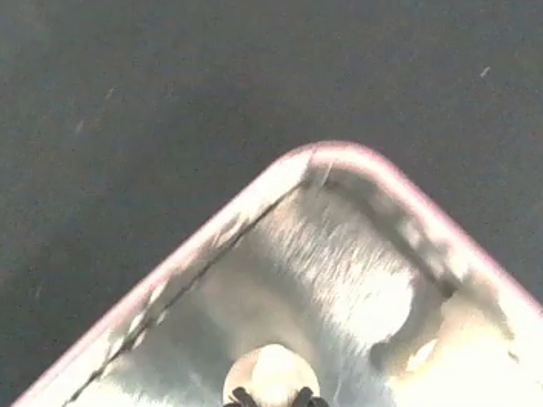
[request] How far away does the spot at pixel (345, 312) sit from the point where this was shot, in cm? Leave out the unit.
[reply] 13.6
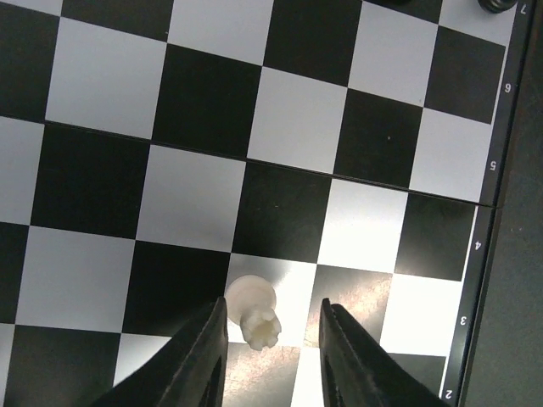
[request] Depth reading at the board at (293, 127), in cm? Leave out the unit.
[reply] 11.6
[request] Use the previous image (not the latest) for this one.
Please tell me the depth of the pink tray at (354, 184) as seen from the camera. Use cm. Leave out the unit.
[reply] 14.0
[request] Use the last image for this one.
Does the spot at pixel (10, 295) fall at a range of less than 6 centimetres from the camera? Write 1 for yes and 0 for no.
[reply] 0
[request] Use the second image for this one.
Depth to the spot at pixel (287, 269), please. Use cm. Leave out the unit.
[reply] 11.9
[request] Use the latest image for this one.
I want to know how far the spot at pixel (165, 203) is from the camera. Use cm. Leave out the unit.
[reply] 10.9
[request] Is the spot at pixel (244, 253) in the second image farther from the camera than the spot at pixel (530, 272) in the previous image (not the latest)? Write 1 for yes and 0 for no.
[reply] 0
